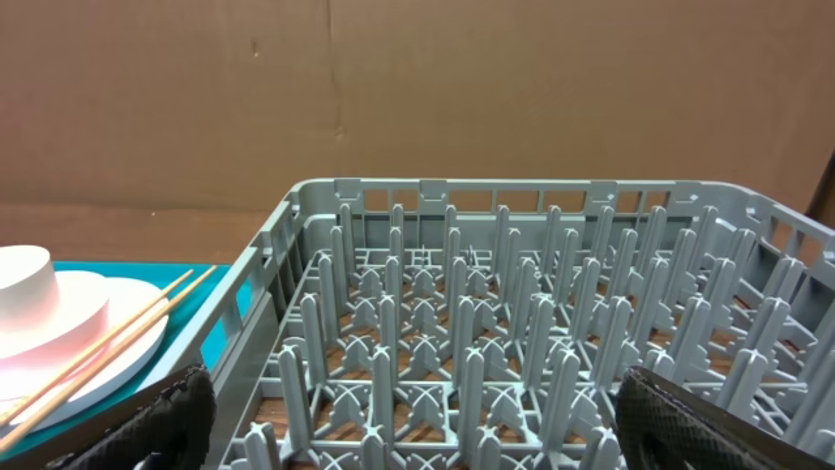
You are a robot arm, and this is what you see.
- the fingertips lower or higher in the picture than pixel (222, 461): higher
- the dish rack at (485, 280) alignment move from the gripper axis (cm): right by 7, down by 15
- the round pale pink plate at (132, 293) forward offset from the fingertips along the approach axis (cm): 26
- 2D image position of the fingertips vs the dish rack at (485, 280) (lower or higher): lower
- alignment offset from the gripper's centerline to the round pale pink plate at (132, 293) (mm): left by 268, down by 145
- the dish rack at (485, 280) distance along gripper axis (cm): 29
